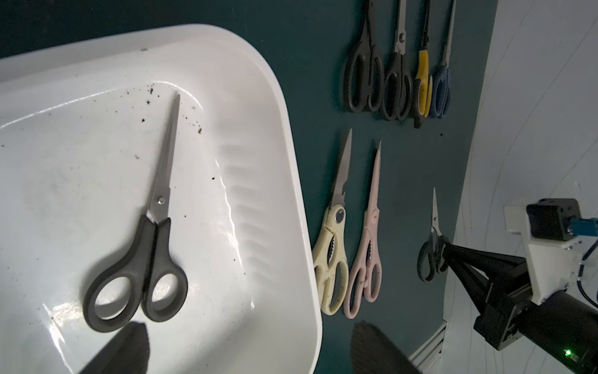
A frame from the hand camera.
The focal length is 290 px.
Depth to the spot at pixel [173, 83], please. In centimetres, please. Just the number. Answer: 16.2
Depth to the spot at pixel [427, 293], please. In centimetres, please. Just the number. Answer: 60.7
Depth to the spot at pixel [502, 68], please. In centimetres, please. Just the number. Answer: 60.5
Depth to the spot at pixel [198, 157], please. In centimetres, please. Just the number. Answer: 18.5
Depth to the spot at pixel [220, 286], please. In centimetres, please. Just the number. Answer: 21.9
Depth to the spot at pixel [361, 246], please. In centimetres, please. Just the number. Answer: 37.0
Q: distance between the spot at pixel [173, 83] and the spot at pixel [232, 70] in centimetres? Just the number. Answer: 4.6
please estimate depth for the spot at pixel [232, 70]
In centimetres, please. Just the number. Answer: 14.1
